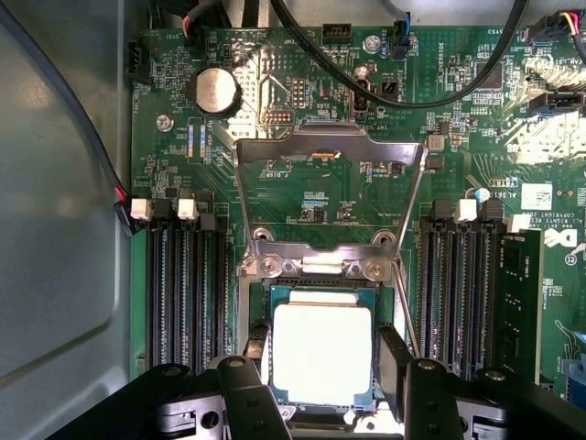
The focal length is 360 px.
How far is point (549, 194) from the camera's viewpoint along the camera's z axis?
158 mm

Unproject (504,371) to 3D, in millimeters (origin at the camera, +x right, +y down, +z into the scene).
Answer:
(59, 41, 99)

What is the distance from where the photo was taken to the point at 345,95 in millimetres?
162

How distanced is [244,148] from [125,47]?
93mm

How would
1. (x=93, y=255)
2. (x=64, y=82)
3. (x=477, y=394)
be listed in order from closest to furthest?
(x=477, y=394) → (x=64, y=82) → (x=93, y=255)

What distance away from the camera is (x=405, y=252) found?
16.2 centimetres

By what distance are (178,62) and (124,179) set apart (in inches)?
2.33

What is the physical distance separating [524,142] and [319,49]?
0.10 meters

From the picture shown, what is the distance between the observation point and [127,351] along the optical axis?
0.17m

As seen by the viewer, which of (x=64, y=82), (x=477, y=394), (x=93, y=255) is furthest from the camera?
(x=93, y=255)

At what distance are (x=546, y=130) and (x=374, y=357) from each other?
0.13 metres

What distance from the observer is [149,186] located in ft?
0.55

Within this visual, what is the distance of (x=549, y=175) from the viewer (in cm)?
15.7

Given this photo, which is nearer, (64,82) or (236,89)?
(64,82)

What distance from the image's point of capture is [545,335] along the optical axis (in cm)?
16.0

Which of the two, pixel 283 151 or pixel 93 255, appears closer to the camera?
pixel 283 151

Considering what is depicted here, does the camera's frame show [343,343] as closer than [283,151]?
No

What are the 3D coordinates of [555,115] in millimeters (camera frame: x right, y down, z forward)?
(115, -47, 157)

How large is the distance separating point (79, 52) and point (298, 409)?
17.1 centimetres

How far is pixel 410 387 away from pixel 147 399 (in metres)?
0.07

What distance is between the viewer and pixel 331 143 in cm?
11.0

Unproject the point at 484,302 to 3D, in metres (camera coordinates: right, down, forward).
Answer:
(0.084, 0.034, 0.156)

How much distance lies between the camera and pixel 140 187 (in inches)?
6.65
